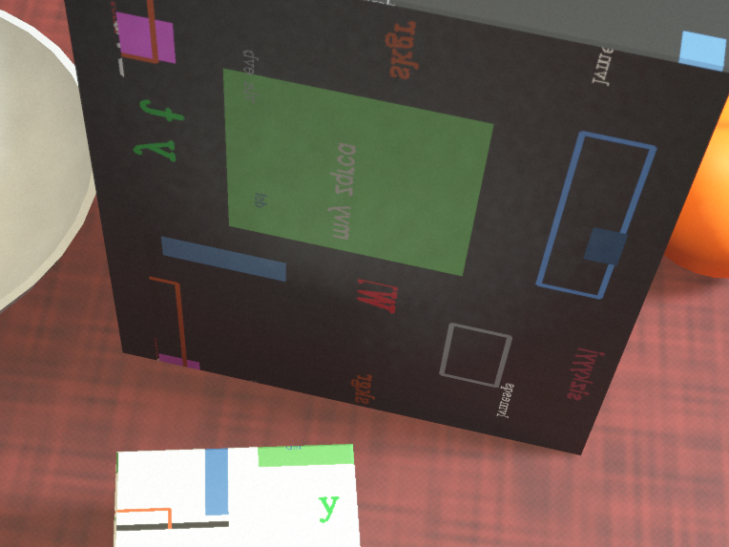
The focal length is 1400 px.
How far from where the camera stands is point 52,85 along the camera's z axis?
506mm

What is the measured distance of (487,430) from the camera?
463mm

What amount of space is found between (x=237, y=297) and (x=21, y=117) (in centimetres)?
13.7

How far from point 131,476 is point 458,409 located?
111 millimetres

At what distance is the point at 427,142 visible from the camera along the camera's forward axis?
1.151ft

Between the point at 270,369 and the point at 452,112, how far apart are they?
5.95 inches

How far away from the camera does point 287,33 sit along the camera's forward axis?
1.082 ft

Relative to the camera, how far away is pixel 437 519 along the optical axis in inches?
17.63

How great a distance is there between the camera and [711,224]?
466mm

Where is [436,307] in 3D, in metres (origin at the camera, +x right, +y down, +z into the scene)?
(0.021, 0.010, 0.410)

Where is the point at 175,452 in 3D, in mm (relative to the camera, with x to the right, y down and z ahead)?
(-56, 53, 411)

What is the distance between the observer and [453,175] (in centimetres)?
35.9

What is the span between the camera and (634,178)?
1.130 feet

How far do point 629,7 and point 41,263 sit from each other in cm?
23.1

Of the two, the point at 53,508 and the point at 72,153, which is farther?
the point at 72,153

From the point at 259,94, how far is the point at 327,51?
0.088 ft

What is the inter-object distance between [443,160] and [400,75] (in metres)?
0.031

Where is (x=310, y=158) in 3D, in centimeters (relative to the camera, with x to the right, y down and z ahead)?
(-1.4, -3.0, 36.6)

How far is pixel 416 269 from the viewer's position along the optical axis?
39.7cm
